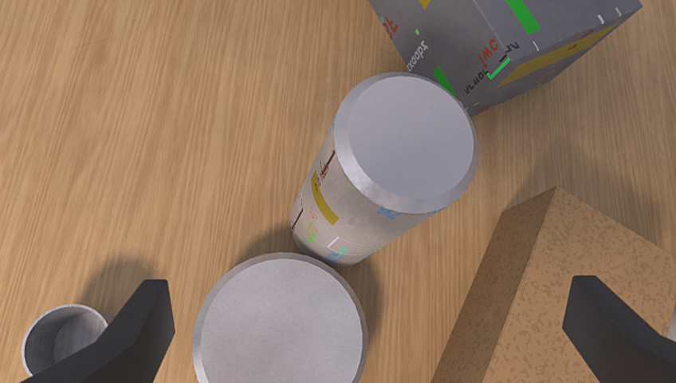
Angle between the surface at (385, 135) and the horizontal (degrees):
0°
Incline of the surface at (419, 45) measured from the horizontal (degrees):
90°
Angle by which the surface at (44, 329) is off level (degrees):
89°
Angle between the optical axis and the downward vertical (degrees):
21°
